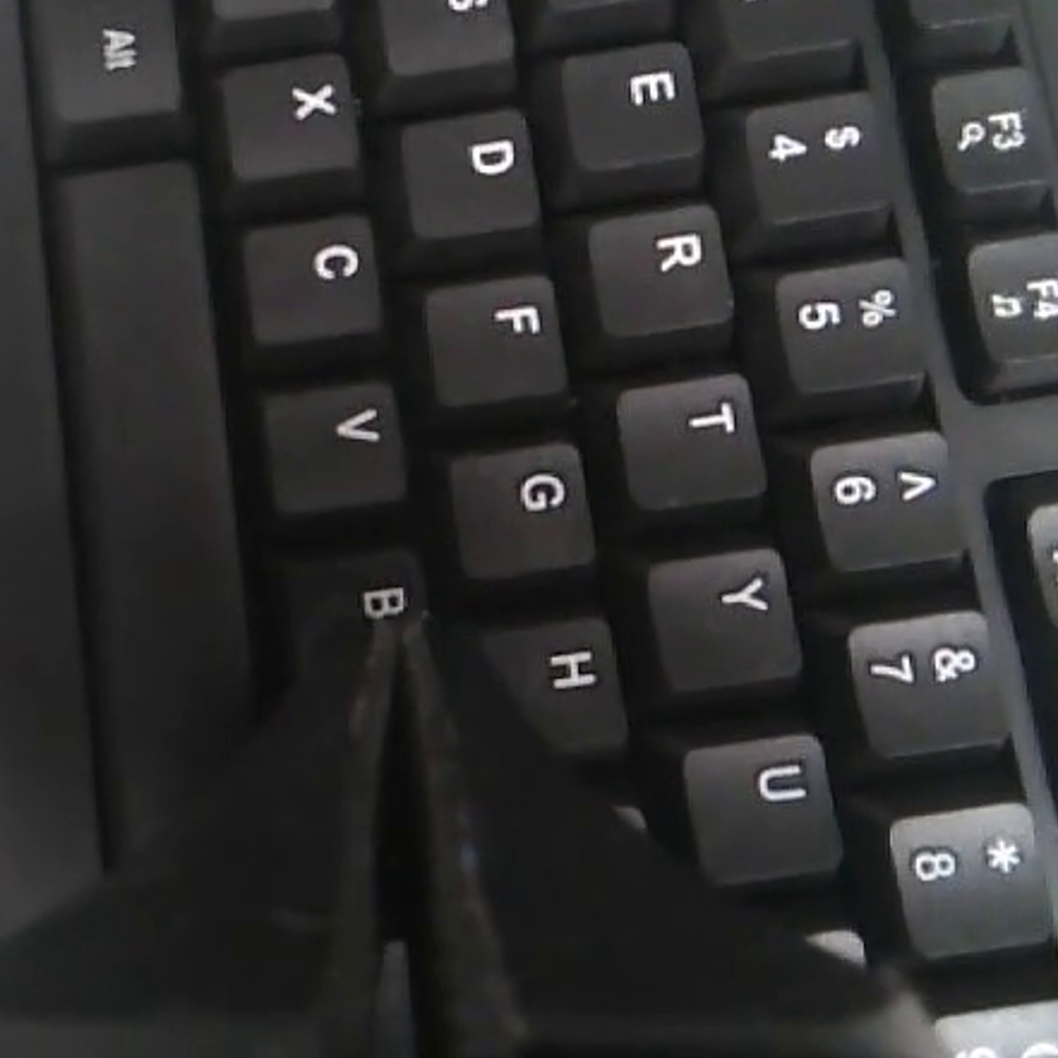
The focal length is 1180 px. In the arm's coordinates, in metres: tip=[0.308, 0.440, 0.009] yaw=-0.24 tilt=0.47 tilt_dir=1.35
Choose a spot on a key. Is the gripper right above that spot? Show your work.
Key: at (104, 27)
Going straight down, the gripper lands at: (397, 764)
Gap right in the picture ≈ -0.035 m
Gap up in the picture ≈ 0.080 m
Picture right, in the arm's axes = (cos(yaw), sin(yaw)) = (cos(-0.24), sin(-0.24)) = (0.971, -0.238)
Picture up, in the arm's axes = (-sin(yaw), cos(yaw)) = (0.238, 0.971)
Move = gap right × picture right + gap up × picture up = -0.035 × (0.971, -0.238) + 0.080 × (0.238, 0.971) = (-0.015, 0.086) m
Target = tip + move = (0.308, 0.440) + (-0.015, 0.086) = (0.293, 0.526) m
Length of the move = √((-0.015)² + 0.086²) = 0.087 m
Lined up (within 0.02 m)? 0.087 ≥ 0.02, so no
